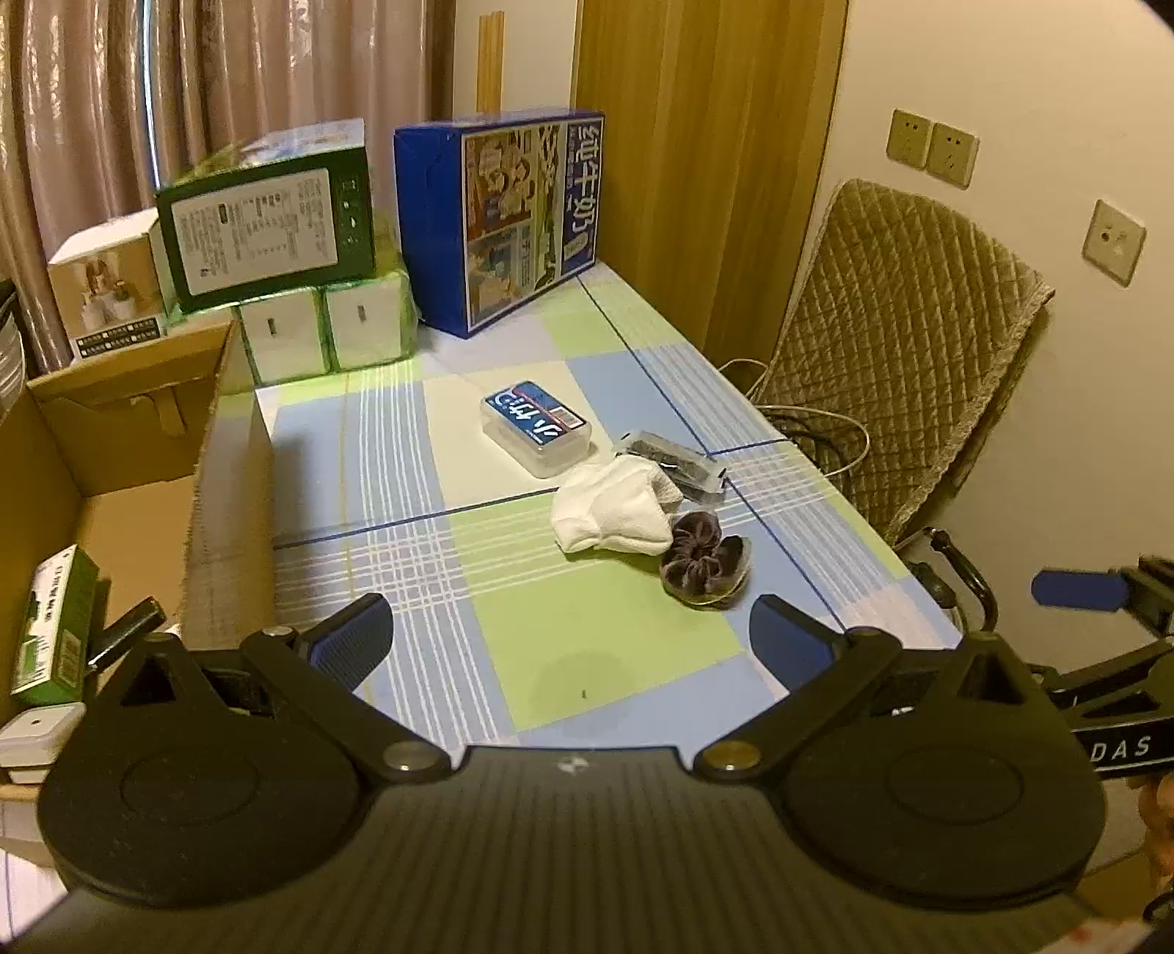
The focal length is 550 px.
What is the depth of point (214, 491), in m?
0.233
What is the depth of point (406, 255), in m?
0.546
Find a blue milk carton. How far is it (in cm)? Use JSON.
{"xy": [507, 213], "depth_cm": 54.0}
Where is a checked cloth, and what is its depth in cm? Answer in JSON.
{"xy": [602, 639], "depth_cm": 32.1}
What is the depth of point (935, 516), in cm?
80.3
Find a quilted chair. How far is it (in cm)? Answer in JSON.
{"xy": [903, 353], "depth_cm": 72.7}
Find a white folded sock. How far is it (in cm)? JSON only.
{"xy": [613, 511], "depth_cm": 34.9}
